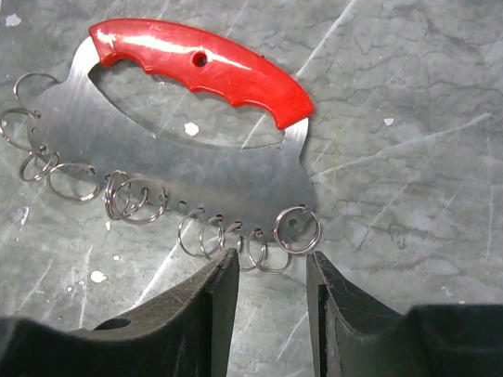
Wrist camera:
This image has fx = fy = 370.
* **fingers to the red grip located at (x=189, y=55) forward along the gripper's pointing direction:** 8.8cm
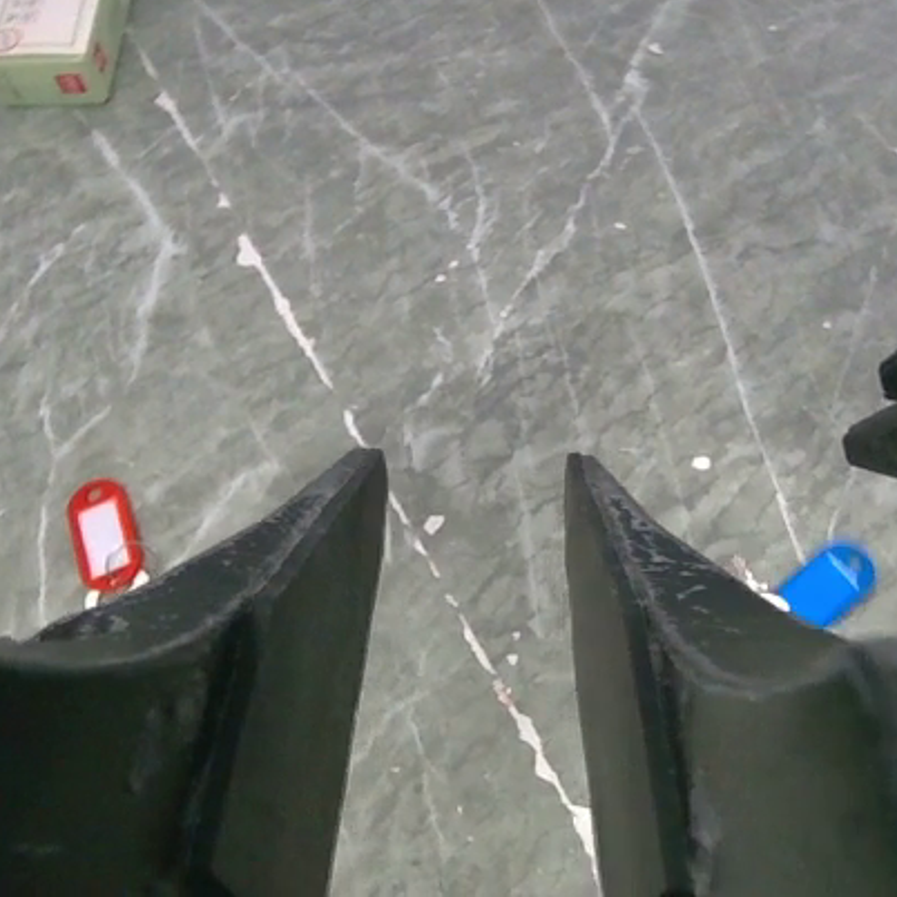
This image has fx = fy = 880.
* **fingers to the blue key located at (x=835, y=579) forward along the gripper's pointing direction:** 7.2cm
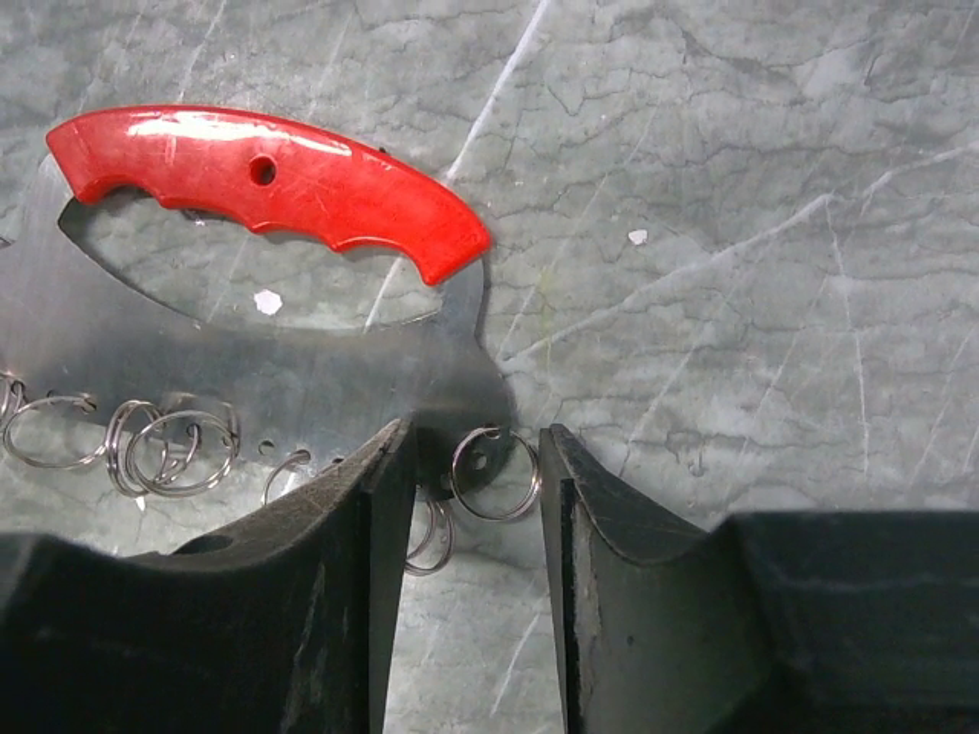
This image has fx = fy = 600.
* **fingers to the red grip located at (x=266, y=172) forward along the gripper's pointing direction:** 5.4cm
